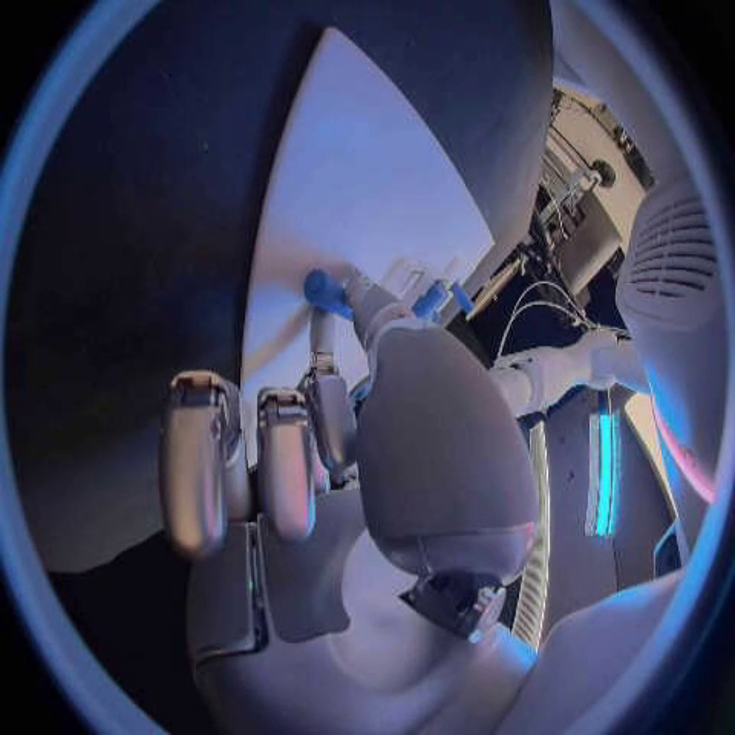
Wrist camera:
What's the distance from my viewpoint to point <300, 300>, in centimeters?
about 10.9 cm

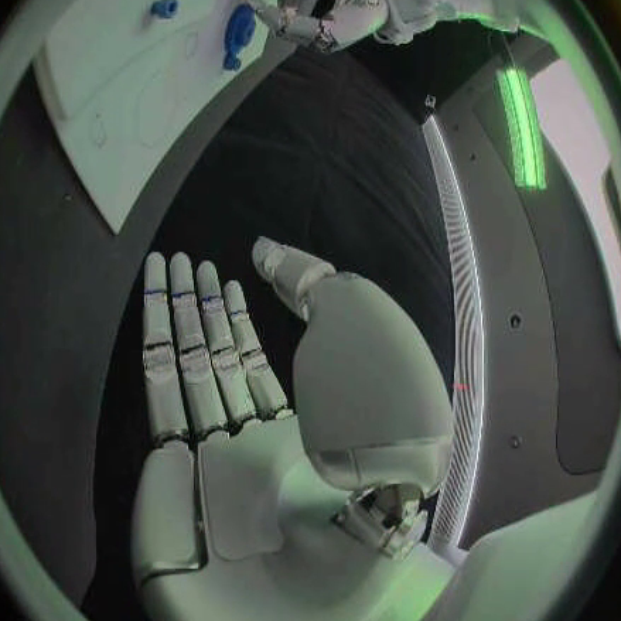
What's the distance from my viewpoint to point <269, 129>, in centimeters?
about 31.5 cm

